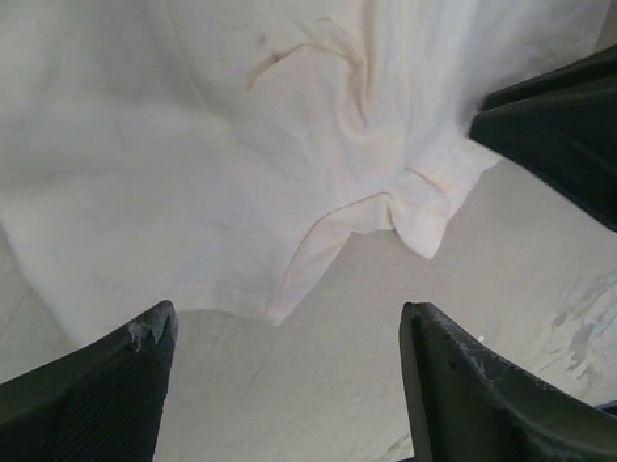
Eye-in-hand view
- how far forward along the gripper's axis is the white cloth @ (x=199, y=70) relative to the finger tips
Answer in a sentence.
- Moving straight along its axis, the tool tip reaches the level of the white cloth @ (x=199, y=70) after 89 millimetres.
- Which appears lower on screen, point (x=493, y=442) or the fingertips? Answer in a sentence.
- In the image, point (x=493, y=442) appears lower than the fingertips.
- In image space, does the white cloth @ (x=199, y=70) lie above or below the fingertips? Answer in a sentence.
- The white cloth @ (x=199, y=70) appears above the fingertips in the 2D image.
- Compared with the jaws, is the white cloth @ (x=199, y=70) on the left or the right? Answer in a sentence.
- With the gripper as reference, the white cloth @ (x=199, y=70) sits to the left.
